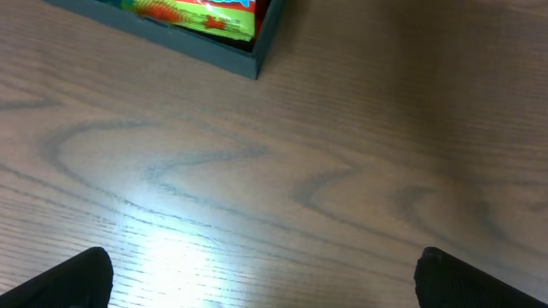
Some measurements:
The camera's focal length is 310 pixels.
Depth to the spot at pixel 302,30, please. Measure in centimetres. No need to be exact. 29 cm
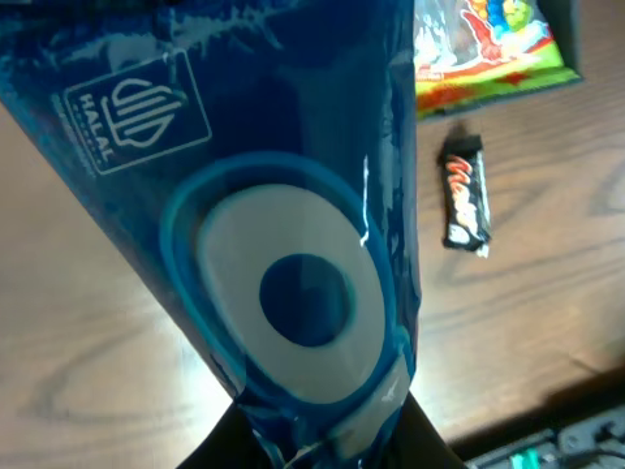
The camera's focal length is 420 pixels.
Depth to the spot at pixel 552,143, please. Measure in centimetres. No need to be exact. 31 cm
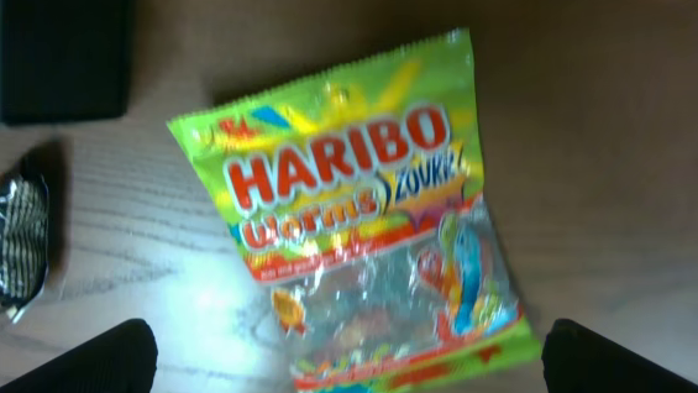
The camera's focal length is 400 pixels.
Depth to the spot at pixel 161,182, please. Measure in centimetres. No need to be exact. 21 cm
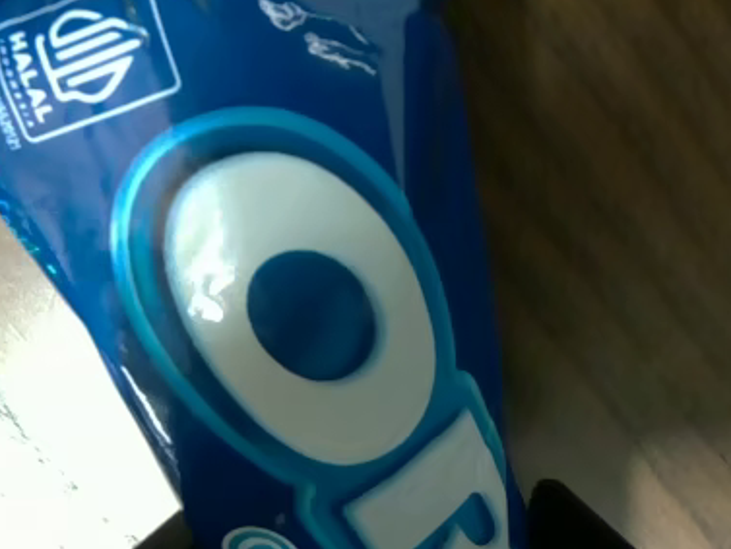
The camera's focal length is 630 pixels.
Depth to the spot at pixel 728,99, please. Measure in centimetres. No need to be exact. 8 cm
